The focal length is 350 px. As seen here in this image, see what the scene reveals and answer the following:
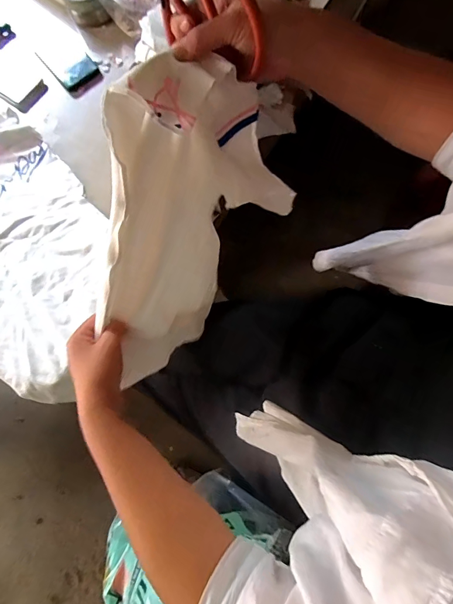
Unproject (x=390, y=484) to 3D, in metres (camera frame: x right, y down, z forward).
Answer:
(0.121, 0.135, 0.262)

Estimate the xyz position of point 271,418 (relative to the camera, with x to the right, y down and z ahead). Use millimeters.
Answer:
(64, 165, 502)

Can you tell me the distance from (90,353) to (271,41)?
1.133 ft

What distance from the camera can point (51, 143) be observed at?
63.3cm

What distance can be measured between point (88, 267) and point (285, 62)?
39.7 centimetres

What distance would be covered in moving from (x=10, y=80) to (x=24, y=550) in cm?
106.5

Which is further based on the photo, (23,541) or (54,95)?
(23,541)

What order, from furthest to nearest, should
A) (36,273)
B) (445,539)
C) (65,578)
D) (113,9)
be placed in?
(65,578)
(113,9)
(36,273)
(445,539)

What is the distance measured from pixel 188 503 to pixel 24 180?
23.19 inches

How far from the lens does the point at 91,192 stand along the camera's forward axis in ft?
1.99

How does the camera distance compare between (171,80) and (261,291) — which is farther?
(261,291)

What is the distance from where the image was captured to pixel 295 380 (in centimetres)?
50.8

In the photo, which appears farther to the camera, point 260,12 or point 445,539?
point 260,12

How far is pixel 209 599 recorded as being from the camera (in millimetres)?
266

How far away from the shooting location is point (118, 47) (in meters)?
0.69

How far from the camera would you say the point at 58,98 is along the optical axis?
0.66 metres

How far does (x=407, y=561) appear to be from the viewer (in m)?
0.18

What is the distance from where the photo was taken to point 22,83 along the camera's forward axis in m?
0.67

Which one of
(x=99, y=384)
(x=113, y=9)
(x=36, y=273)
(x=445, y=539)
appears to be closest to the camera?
(x=445, y=539)

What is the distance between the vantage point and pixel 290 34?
0.30m

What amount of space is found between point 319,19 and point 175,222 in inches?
9.18

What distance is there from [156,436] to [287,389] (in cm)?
52.3

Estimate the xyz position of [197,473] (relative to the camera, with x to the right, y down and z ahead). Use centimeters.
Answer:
(-7.2, 42.4, 87.5)
